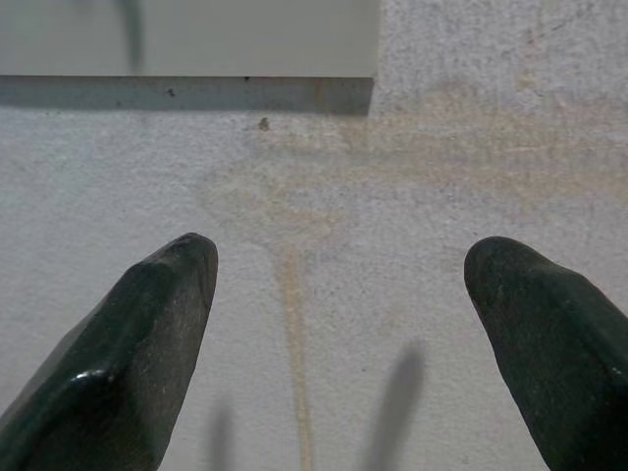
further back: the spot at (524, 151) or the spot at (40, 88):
the spot at (40, 88)
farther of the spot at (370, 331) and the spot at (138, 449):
the spot at (370, 331)
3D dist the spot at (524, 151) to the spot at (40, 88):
159 millimeters
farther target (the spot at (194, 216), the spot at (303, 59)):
the spot at (194, 216)
